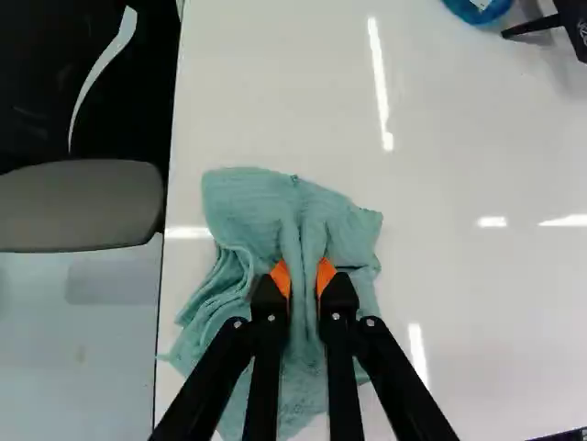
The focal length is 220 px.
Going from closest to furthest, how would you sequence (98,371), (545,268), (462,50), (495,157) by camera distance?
1. (545,268)
2. (495,157)
3. (462,50)
4. (98,371)

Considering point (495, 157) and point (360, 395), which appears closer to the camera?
point (360, 395)

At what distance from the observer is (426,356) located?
0.197m

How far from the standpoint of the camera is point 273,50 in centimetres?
26.7

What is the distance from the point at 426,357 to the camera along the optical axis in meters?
0.196

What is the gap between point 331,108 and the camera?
9.86 inches

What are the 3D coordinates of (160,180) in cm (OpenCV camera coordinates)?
(-15.2, -5.3, 23.6)

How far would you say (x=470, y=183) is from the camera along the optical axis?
23.4cm

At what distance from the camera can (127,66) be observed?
511mm

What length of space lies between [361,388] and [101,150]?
630mm

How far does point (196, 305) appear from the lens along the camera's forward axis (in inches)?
6.83

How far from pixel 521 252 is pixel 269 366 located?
270 mm

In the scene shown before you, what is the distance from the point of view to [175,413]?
82mm

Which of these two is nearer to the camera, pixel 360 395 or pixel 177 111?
pixel 360 395

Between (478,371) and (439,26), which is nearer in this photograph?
(478,371)

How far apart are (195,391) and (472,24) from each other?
480 mm

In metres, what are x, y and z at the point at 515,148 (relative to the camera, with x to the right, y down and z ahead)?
(0.243, -0.092, 0.245)

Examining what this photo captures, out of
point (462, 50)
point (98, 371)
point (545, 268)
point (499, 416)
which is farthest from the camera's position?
point (98, 371)

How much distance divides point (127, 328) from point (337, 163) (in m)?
1.139

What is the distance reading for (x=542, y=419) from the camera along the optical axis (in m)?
0.187

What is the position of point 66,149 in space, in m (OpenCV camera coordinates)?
(-0.457, -0.155, 0.415)

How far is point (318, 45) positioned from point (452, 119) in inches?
7.27

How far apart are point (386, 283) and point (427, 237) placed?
6.4cm
